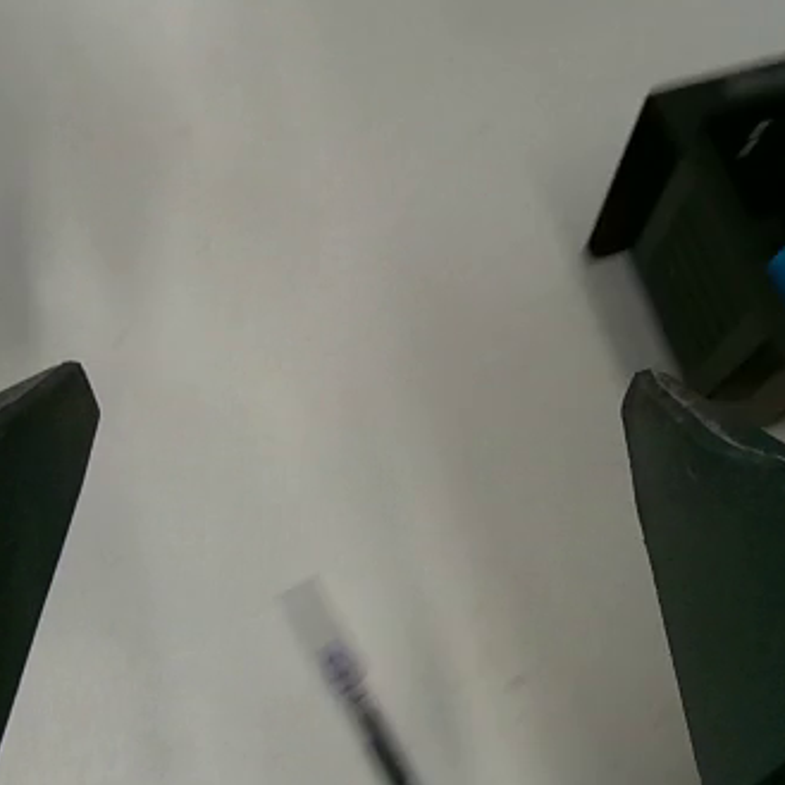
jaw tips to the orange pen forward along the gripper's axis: Can't see any orange pen
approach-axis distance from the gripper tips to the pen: 0.02 m
